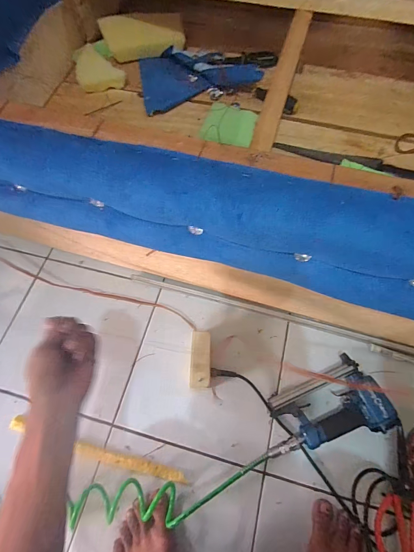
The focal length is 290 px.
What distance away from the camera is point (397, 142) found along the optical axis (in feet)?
1.83

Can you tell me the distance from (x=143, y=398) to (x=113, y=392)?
0.06 meters

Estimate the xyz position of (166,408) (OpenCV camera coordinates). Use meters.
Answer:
(-0.081, 0.263, 0.571)

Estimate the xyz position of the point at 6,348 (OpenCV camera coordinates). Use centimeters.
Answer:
(-43.1, 15.6, 61.9)

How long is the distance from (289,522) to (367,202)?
1.706ft

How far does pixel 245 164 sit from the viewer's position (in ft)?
1.17

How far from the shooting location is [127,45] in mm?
644

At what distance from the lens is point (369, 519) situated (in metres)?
0.47

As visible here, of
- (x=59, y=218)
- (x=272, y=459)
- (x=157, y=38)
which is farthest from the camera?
(x=157, y=38)

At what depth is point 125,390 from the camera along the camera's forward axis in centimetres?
58.2

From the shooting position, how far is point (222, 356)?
0.61 meters

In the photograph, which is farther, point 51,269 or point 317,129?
point 51,269

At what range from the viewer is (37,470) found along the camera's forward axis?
316mm

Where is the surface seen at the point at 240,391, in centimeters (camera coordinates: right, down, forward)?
(6.7, 23.0, 57.5)

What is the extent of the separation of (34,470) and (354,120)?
780mm

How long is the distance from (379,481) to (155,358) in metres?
0.46

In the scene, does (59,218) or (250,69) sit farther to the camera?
(250,69)

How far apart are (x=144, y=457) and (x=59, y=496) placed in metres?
0.23

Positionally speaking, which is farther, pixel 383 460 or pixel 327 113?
pixel 327 113

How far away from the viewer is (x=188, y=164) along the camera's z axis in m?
0.37

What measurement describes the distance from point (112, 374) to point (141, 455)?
15.8cm

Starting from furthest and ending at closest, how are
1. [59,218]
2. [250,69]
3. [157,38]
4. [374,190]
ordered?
1. [157,38]
2. [250,69]
3. [59,218]
4. [374,190]

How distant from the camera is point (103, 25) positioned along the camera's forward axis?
0.62 meters
